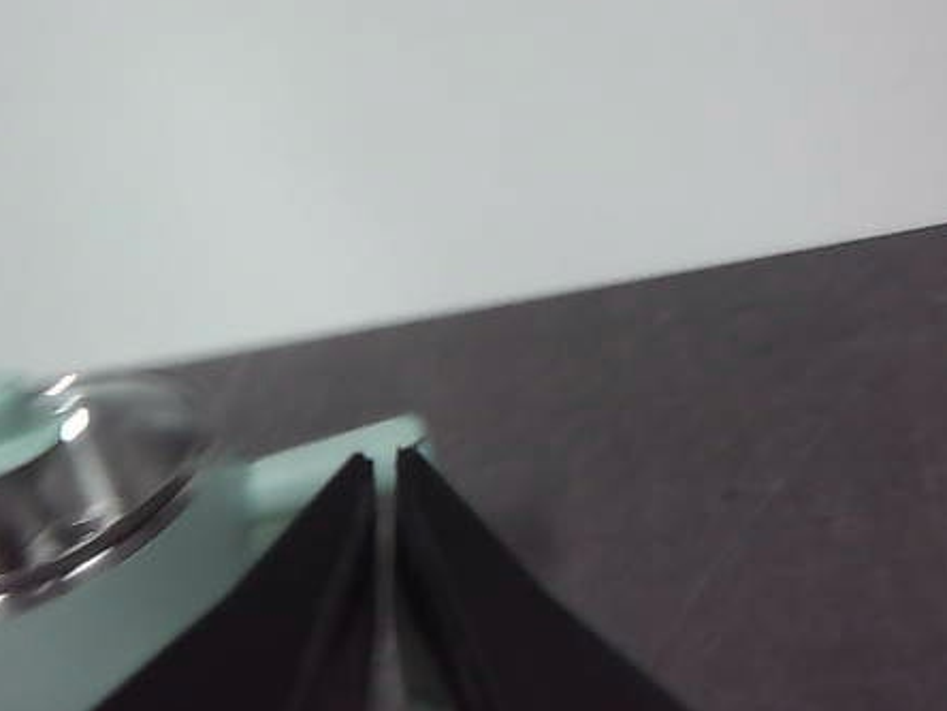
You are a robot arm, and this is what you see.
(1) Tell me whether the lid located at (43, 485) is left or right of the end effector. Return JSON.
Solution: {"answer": "left"}
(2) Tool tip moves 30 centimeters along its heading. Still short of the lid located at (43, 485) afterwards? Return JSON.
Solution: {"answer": false}
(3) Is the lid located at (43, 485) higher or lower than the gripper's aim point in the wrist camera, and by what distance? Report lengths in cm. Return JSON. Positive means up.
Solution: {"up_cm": -15.7}
